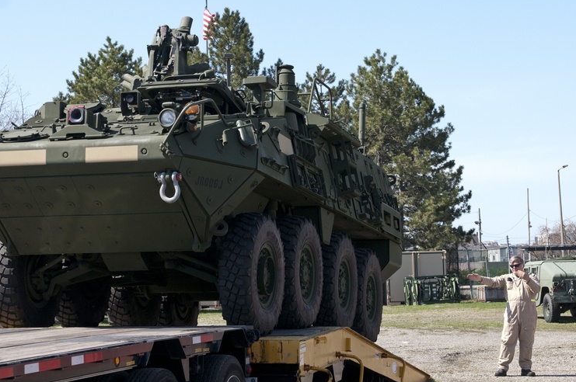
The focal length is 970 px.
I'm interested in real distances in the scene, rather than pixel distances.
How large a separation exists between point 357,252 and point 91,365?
23.9ft

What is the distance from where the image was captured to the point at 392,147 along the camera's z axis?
4215 cm

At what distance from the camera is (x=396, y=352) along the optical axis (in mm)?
16609

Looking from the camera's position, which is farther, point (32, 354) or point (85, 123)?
point (85, 123)

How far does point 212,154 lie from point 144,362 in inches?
90.6

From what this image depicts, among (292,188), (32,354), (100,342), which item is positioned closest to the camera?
(32,354)

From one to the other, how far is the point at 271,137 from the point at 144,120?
118cm

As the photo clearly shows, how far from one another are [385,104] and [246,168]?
3419cm

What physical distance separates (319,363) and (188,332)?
2.03m

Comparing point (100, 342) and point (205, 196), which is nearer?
point (100, 342)

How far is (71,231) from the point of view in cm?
797

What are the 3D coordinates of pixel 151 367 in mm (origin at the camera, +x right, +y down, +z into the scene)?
(-837, 1088, 5912)

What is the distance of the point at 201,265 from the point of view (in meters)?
8.37

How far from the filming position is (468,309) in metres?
29.3

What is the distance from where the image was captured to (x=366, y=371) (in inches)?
413

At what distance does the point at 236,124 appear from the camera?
8028 millimetres

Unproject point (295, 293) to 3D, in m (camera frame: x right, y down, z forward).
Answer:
(0.07, 0.94, 8.92)

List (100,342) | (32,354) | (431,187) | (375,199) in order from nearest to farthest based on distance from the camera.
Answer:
1. (32,354)
2. (100,342)
3. (375,199)
4. (431,187)

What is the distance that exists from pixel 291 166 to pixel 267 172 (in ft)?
3.06

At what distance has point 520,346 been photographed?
1293 cm

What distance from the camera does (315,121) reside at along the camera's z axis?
1015 centimetres

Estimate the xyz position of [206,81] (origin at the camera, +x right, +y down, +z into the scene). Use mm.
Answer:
(-733, -987, 8657)

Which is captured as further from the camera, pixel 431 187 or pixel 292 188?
pixel 431 187
